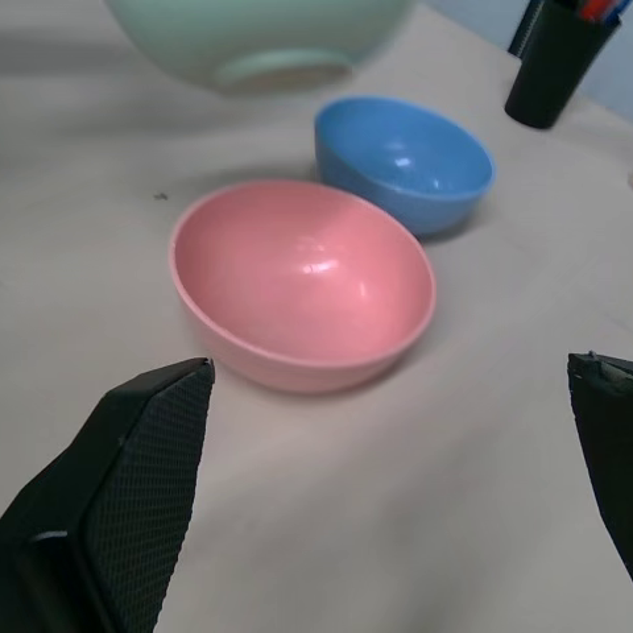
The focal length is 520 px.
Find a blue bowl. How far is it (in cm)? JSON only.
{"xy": [402, 162], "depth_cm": 42.2}
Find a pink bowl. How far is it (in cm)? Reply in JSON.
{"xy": [303, 285], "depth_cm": 31.7}
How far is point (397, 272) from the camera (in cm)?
31.0
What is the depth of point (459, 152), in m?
0.41
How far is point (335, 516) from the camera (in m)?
0.23
